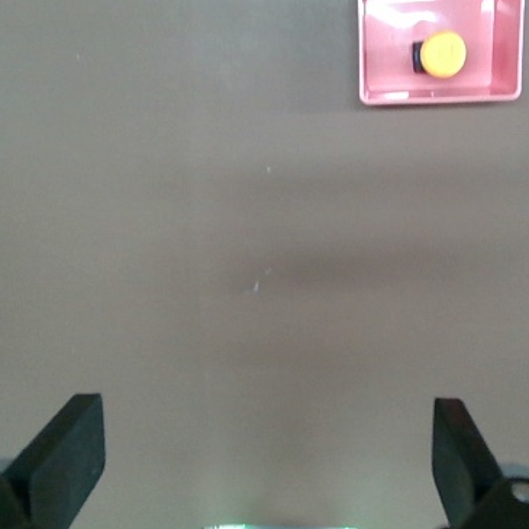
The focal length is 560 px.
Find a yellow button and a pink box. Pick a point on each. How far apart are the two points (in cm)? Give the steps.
Yellow button: at (444, 52), depth: about 48.5 cm
Pink box: at (473, 3), depth: about 54.8 cm
Gap across the image: about 7.9 cm
Depth gap = 54.8 - 48.5 = 6.3 cm
Straight-line distance = sqrt(gap across the image^2 + depth gap^2) = sqrt(7.9^2 + 6.3^2) = 10.1 cm
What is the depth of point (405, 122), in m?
0.581
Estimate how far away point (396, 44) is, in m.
0.561
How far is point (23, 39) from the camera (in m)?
0.581
